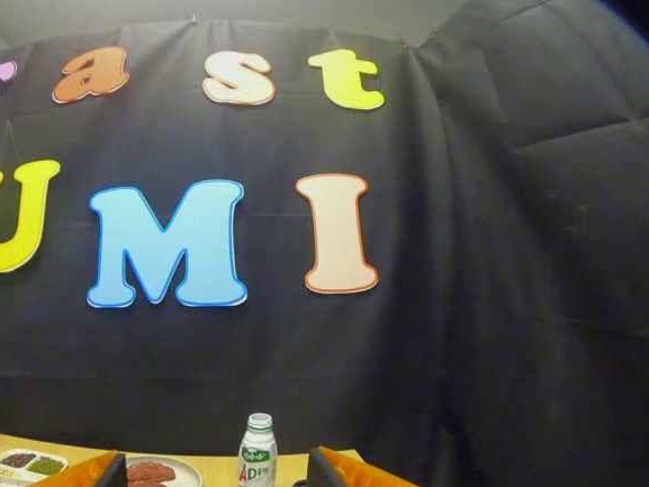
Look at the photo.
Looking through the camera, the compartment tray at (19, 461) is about 15.8 in away.
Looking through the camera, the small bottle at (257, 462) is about 17.7 in away.
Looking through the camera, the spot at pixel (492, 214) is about 31.2 in away.
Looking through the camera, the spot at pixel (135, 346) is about 26.3 in away.
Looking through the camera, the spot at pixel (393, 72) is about 38.7 in away.
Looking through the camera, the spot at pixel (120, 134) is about 29.8 in away.
